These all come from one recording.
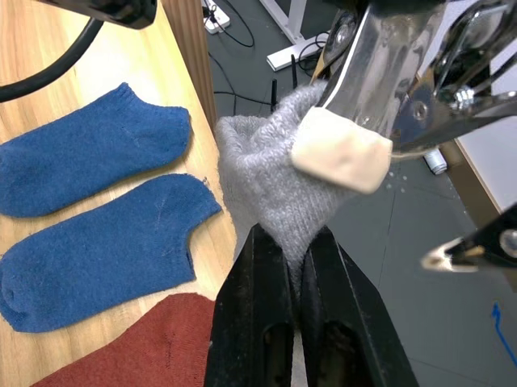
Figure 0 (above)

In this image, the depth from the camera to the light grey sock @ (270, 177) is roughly 7 cm.
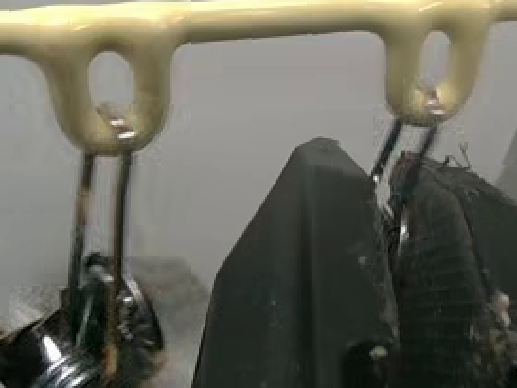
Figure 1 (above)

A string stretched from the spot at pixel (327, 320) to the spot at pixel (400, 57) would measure 4 cm.
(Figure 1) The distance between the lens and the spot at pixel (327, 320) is 7 cm.
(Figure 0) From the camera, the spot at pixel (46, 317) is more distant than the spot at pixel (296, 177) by 16 cm.
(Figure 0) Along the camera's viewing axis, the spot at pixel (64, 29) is 34 cm out.
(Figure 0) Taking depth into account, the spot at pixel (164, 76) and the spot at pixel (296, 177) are 30 cm apart.
